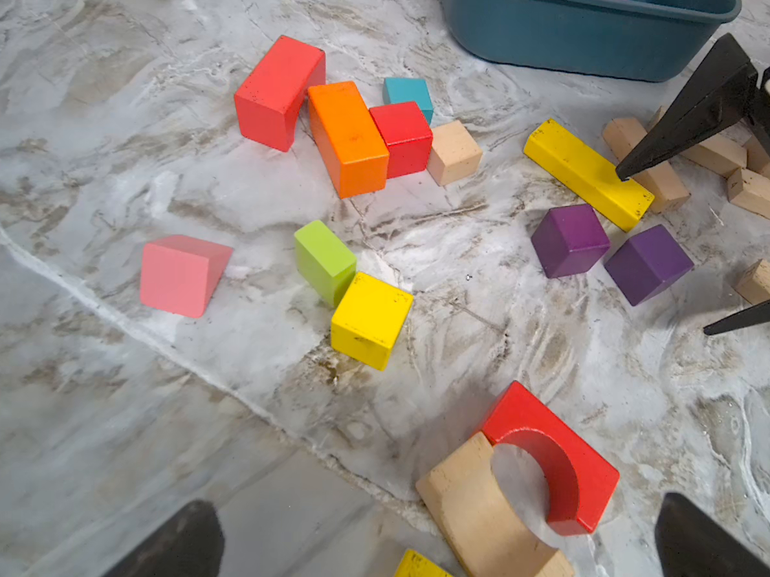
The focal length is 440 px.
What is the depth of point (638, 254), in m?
0.249
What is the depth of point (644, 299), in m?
0.259
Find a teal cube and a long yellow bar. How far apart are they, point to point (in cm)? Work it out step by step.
Teal cube: at (401, 88), depth: about 29.3 cm
Long yellow bar: at (556, 151), depth: about 29.6 cm
Gap across the image: about 11.2 cm
Depth gap = 29.6 - 29.3 = 0.3 cm
Total distance = sqrt(gap across the image^2 + depth gap^2) = sqrt(11.2^2 + 0.3^2) = 11.2 cm
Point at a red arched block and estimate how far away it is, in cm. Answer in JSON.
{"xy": [582, 479], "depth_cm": 18.1}
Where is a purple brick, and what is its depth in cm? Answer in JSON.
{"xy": [647, 264], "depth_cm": 24.6}
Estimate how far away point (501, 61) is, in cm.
35.0
